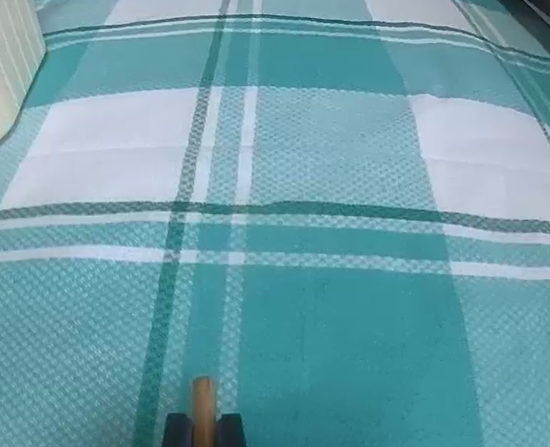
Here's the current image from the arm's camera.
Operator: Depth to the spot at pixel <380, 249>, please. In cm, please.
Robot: 16.2
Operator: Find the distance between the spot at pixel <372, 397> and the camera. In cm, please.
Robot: 12.7
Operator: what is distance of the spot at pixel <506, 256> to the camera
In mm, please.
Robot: 163
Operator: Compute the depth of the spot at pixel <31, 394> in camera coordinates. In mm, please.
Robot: 121
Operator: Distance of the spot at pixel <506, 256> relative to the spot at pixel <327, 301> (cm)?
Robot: 7.4
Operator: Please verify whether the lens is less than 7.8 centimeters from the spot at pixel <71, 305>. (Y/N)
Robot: N
